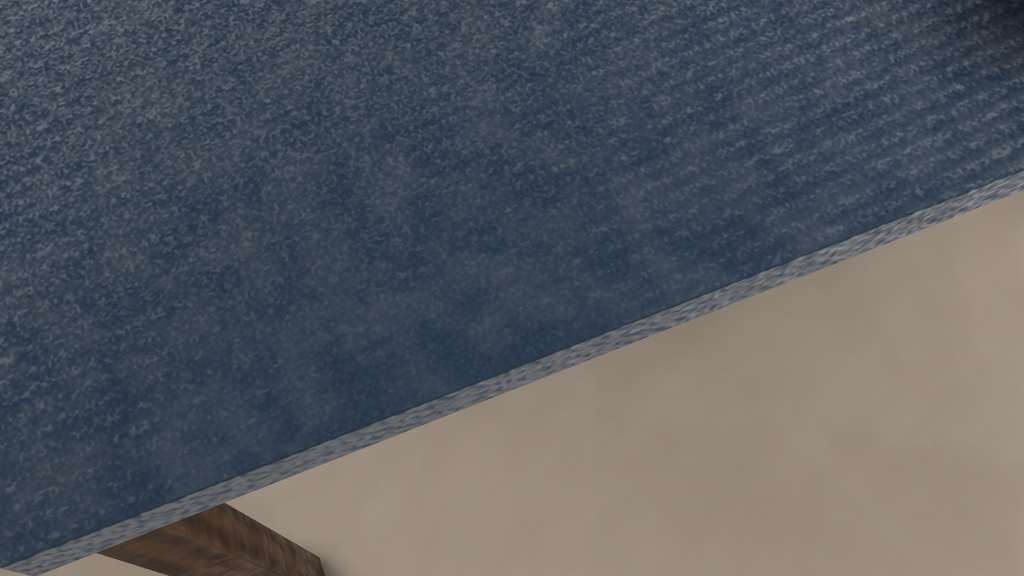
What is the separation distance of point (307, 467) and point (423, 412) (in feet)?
0.324

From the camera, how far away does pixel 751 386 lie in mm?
1436

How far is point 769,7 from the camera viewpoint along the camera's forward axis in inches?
32.39

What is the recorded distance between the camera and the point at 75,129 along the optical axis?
812 mm

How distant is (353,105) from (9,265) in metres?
0.299

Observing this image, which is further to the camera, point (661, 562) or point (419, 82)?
point (661, 562)

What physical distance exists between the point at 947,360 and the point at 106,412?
1.185 m

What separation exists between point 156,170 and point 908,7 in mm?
637

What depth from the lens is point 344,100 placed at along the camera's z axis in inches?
31.85

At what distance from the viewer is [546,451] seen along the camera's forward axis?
141.4 centimetres

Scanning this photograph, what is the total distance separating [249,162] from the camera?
79.0 centimetres

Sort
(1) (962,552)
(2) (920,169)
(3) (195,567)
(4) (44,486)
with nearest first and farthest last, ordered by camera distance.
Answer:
(4) (44,486), (2) (920,169), (3) (195,567), (1) (962,552)

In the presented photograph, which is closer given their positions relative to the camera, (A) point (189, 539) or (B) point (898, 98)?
(B) point (898, 98)

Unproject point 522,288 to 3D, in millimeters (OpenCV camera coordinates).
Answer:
(8, 0, 734)

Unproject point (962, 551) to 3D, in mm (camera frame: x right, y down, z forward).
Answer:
(615, 360, 1329)

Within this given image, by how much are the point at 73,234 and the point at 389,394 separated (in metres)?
0.293

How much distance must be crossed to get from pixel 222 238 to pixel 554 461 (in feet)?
2.502

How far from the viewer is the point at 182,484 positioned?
0.689 metres

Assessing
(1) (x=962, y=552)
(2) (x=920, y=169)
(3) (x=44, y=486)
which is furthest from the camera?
(1) (x=962, y=552)

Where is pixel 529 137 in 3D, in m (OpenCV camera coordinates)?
(0.014, -0.121, 0.786)

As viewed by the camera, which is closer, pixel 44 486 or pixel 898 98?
pixel 44 486

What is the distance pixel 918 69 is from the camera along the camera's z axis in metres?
0.791

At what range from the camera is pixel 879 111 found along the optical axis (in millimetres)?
778
